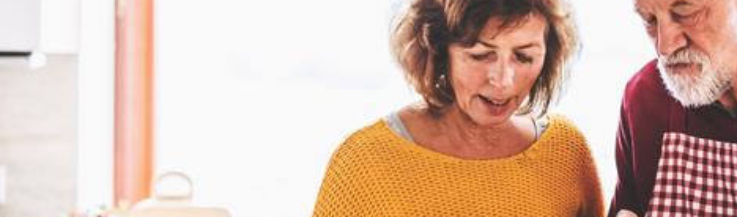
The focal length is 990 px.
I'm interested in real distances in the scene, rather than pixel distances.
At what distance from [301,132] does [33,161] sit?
2.21 ft

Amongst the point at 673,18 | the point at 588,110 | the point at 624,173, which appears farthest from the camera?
the point at 588,110

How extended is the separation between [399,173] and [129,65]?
66.3 inches

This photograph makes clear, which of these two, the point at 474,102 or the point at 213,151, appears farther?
the point at 213,151

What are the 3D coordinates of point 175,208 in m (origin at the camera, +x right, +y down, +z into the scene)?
(-0.47, 0.25, 2.56)

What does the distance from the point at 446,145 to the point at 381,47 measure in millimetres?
1415

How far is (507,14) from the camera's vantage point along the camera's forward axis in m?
1.19

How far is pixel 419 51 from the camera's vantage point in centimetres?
129

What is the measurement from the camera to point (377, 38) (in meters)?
2.73

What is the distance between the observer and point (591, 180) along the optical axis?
4.43 ft

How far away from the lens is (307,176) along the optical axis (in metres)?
2.78

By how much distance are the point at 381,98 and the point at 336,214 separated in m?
1.49

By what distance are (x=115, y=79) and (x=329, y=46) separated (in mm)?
584

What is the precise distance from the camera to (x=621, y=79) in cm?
264

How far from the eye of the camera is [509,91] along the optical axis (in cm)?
121

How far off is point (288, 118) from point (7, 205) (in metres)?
0.74

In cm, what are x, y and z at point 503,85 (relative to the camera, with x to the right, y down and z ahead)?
(16, -3, 120)

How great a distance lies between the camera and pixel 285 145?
2.79 meters

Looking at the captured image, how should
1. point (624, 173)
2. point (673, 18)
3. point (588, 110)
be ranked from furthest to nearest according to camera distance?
1. point (588, 110)
2. point (624, 173)
3. point (673, 18)

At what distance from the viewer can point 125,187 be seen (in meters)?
2.81

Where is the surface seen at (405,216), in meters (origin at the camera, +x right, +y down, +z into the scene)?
(0.05, 0.14, 1.27)

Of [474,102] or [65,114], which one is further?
[65,114]

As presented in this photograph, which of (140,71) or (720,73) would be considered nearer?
(720,73)
